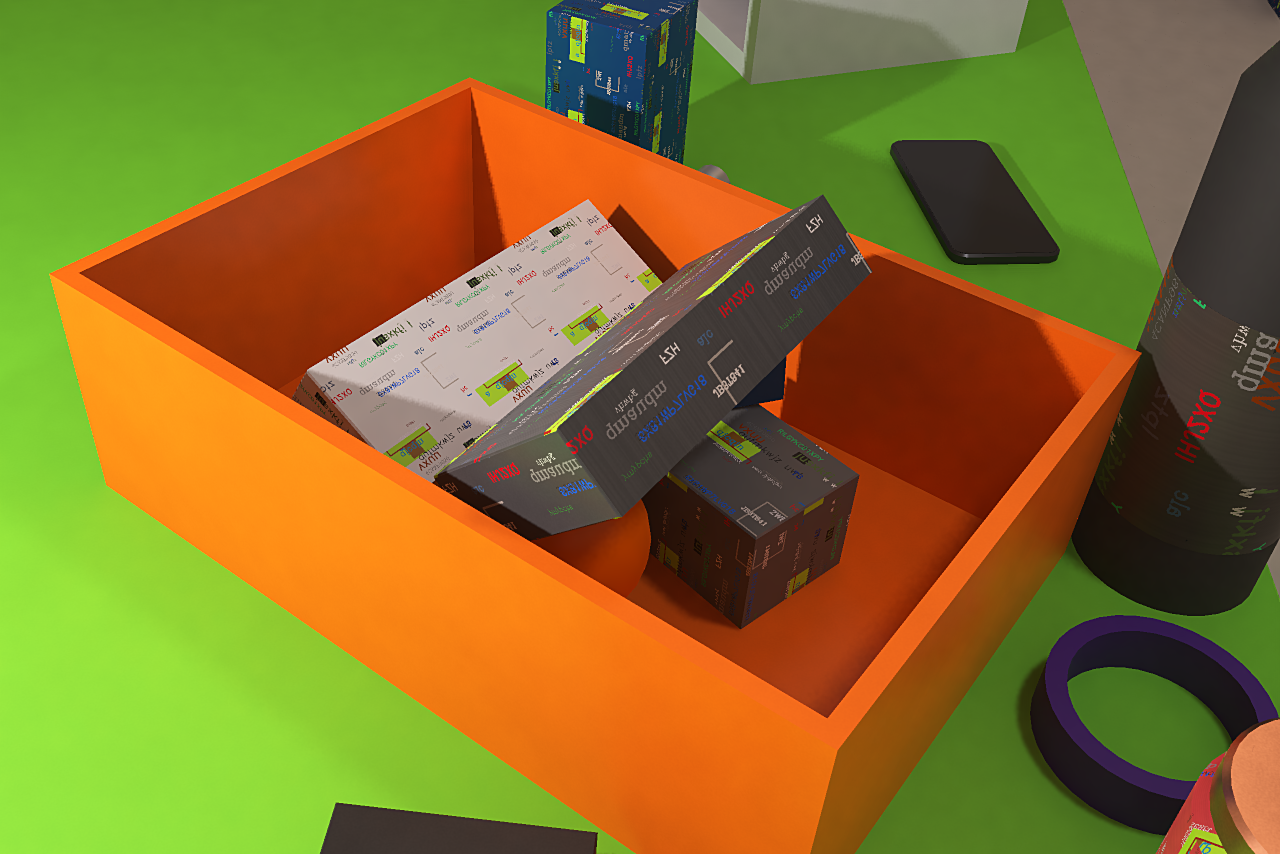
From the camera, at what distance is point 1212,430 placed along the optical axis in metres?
0.539

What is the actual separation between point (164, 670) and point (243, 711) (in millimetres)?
42

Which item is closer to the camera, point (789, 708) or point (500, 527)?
point (789, 708)

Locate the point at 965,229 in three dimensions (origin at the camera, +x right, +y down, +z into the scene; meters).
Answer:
(0.210, -0.127, 0.841)

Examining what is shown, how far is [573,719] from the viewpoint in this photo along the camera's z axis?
1.535 ft

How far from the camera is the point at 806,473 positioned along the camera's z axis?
57.0 cm

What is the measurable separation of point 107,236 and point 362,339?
312mm

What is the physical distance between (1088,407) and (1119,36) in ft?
8.728

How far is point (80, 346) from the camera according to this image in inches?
22.14

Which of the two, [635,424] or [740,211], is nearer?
[635,424]

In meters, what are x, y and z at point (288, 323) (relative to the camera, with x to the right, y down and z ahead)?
(-0.179, -0.053, 0.666)

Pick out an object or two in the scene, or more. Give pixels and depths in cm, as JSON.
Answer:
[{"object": "box", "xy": [751, 514], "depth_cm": 54.8}]

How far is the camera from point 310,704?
1.745ft

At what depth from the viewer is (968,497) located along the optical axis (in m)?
0.637

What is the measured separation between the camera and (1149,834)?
0.510m

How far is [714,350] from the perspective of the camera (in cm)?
46.2

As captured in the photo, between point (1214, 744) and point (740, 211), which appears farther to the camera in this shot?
point (740, 211)

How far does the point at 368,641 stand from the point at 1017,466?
0.305 m
